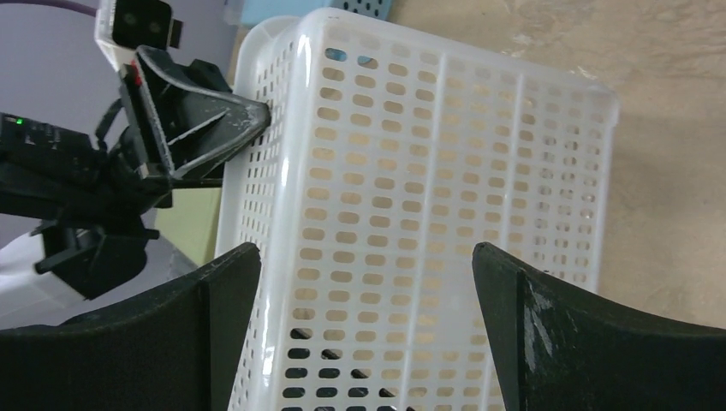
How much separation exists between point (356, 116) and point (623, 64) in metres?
0.251

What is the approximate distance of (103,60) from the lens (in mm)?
597

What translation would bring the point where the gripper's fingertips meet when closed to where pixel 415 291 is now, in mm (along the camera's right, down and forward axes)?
(26, 27, 50)

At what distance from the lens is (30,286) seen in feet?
0.993

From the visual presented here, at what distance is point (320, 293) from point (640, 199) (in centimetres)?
25.8

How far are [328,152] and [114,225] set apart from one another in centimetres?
24.7

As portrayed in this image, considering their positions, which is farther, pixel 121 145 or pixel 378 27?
pixel 121 145

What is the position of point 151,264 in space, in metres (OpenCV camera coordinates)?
(-0.440, 0.105, 0.742)

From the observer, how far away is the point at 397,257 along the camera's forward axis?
0.195 meters

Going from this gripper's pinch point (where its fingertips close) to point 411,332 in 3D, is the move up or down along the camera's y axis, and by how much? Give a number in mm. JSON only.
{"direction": "down", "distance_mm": 50}

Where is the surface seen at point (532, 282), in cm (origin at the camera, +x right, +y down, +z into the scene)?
(4.3, 1.9, 9.9)

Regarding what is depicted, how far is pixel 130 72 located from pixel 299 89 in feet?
0.536

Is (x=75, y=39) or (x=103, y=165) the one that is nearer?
(x=103, y=165)

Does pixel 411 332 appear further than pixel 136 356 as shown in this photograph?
Yes

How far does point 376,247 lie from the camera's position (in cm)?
19.2

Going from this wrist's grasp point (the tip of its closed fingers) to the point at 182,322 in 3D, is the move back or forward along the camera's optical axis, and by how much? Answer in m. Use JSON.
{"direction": "back", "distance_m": 0.062}

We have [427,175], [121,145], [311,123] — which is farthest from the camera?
[121,145]

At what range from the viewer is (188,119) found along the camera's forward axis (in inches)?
10.00

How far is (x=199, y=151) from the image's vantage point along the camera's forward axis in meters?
0.249

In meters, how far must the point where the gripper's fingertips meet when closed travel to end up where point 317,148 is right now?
0.060

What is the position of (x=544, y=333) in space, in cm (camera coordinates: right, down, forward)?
(4.2, 2.9, 8.9)

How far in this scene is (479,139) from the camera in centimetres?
20.3

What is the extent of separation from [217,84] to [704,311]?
1.273ft

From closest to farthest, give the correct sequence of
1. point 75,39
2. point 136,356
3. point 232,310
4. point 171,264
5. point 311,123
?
1. point 136,356
2. point 232,310
3. point 311,123
4. point 75,39
5. point 171,264

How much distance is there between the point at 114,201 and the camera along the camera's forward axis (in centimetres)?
30.8

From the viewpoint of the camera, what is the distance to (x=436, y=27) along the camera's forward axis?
416mm

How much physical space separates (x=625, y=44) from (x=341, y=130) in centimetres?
26.8
